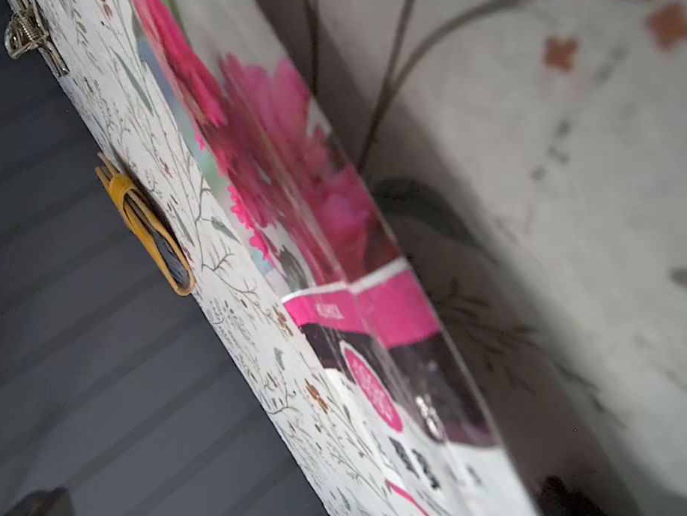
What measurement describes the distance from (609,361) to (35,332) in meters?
0.537

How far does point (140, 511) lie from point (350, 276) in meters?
0.491

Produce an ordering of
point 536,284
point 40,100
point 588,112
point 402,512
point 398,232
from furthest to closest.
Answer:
1. point 40,100
2. point 402,512
3. point 398,232
4. point 536,284
5. point 588,112

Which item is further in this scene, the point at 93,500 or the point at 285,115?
the point at 93,500

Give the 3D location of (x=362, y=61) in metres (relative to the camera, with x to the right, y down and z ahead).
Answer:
(0.003, -0.029, 0.079)

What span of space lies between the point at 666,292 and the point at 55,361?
53.9 cm

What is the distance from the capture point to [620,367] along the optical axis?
70 mm

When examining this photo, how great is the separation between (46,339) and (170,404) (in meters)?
0.136

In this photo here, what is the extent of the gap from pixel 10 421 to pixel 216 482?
0.662 ft

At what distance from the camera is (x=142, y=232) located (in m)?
0.382

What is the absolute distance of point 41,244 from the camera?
1.642 feet

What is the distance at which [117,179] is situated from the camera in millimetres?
368

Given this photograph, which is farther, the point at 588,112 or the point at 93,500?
the point at 93,500

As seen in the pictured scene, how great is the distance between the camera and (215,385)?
51.9 centimetres

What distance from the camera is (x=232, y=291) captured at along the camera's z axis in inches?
11.48

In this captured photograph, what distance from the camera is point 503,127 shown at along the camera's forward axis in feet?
0.208

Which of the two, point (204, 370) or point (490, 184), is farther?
point (204, 370)

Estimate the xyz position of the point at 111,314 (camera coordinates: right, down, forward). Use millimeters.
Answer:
(-240, 53, 505)

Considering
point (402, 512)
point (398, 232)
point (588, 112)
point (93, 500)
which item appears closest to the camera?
point (588, 112)

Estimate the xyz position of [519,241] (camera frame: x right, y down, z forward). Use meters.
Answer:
(0.024, -0.002, 0.072)

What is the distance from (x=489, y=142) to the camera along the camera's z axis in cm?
6.7

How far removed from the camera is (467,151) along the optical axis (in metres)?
0.071

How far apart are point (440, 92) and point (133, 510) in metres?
0.522
